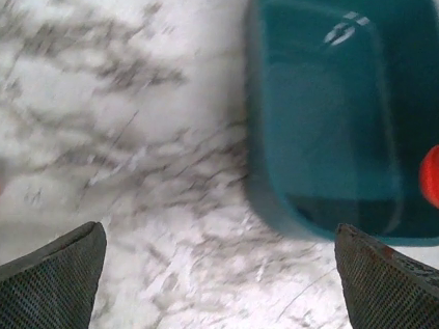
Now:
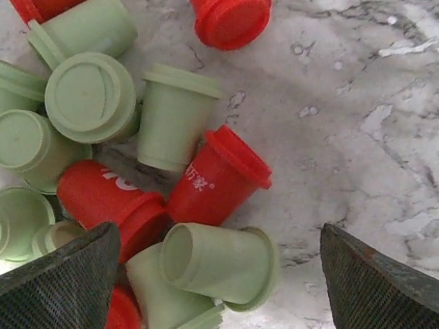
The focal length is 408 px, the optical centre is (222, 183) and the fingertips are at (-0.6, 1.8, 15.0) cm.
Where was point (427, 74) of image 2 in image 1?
[126, 186]
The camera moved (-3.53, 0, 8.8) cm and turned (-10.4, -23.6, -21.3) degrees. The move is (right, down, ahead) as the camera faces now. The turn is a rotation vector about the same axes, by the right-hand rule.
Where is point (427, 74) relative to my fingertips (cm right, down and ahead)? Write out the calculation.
In image 1: (126, 186)
Lens distortion: small
Without the rotation = (126, 186) rotated by (10.4, 23.6, 21.3) degrees = (313, 108)
Parallax in x = 313 - 427 = -114 px
Pixels from centre = 313 - 222 = 91 px
Depth = (focal length * move right - pixels from centre * move ahead) / parallax = (408 * (-3.53) - 91 * 8.8) / (-114) = (-1440.24 - 800.8) / (-114) = -2241.04 / (-114) = 19.7 cm
Right of the camera = (x - centre x) * depth / focal length = (427 - 222) * 19.7 / 408 = 9.9 cm
Down from the camera = (y - centre y) * depth / focal length = (74 - 183) * 19.7 / 408 = -5.3 cm
From the fingertips = (right, down, depth) - fingertips = (9.9, -5.3, 19.7) - (-0.6, 1.8, 15.0) = (10.5, -7.1, 4.7) cm
Would closing now pinch that exact spot? no
